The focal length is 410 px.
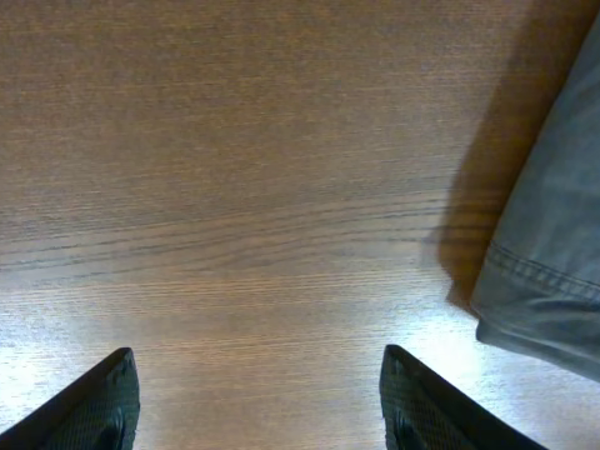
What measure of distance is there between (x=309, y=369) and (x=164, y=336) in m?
0.11

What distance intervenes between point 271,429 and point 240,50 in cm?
27.6

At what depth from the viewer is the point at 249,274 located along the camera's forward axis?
0.886 ft

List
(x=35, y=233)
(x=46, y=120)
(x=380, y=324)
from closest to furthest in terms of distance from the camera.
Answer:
(x=46, y=120) < (x=35, y=233) < (x=380, y=324)

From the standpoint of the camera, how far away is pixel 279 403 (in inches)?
12.22

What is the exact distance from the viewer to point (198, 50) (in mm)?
220

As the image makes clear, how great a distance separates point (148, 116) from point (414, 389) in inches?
8.19

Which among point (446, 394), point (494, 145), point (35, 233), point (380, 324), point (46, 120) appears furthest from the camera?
point (380, 324)

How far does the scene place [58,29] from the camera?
20.6cm

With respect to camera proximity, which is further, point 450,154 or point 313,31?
point 450,154

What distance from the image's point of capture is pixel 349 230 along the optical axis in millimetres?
269

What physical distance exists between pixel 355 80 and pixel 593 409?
0.33 meters

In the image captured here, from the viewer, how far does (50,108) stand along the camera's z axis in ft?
0.72

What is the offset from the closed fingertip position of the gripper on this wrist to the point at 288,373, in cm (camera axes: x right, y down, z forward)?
(0.1, 7.6, 20.7)

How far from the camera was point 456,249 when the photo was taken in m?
0.28

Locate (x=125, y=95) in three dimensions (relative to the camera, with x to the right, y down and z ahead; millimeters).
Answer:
(-99, -74, 222)

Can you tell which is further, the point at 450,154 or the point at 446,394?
the point at 450,154

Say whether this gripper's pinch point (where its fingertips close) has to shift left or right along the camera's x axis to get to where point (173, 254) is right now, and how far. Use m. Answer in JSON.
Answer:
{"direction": "left", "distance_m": 0.073}

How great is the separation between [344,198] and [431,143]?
62 millimetres

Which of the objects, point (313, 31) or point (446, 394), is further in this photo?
point (313, 31)

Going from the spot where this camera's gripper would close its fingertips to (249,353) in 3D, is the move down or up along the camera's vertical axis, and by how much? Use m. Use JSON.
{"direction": "down", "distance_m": 0.059}

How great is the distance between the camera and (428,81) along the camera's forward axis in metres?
0.24

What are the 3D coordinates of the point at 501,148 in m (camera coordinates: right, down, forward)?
(0.125, -0.048, 0.264)

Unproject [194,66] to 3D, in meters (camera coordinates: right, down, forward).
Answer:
(-0.059, -0.089, 0.223)

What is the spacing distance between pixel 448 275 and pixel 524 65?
0.453ft

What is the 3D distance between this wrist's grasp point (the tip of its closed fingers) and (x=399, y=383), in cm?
3.2

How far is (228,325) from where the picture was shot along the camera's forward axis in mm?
282
